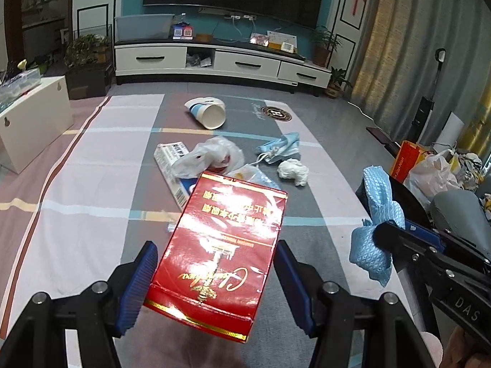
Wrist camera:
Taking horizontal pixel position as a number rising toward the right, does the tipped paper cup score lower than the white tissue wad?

yes

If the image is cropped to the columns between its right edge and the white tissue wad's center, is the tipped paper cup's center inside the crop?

no

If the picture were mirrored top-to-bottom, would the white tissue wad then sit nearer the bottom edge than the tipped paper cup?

no

